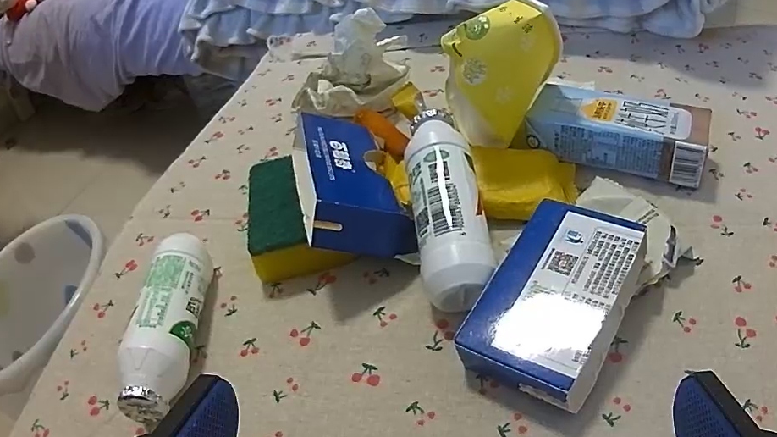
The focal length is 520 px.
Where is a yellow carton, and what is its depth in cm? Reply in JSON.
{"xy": [504, 52], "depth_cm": 28.1}
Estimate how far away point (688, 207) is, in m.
0.30
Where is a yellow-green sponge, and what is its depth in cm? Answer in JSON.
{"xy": [278, 250], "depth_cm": 26.7}
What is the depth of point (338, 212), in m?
0.25
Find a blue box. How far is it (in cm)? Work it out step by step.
Location: (542, 327)
Endpoints: (496, 271), (618, 326)
Apparent size = sqrt((618 - 496)^2 + (326 - 271)^2) = 134 px
Real size ≈ 6.0 cm
Depth = focal length * real size / apparent size = 520 * 6.0 / 134 = 23.3 cm
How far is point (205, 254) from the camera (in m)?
0.28
